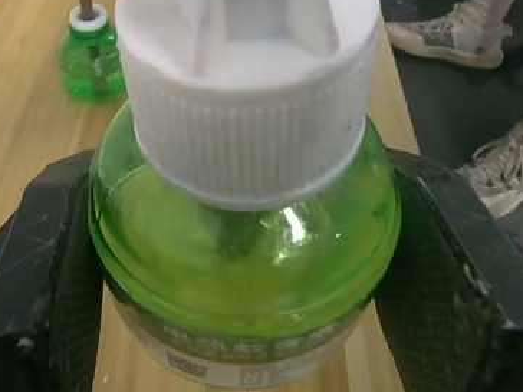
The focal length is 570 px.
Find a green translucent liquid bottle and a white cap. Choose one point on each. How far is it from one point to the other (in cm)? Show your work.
Green translucent liquid bottle: at (242, 299), depth ≈ 6.6 cm
White cap: at (249, 0), depth ≈ 5.4 cm
Difference in the image plane ≈ 3.2 cm
Depth difference = 6.6 - 5.4 = 1.2 cm
Distance = √(difference in the image plane² + depth difference²) = √(3.2² + 1.2²) = 3.4 cm
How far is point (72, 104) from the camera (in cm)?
35.0
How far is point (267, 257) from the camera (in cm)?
6.5
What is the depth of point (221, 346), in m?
0.068
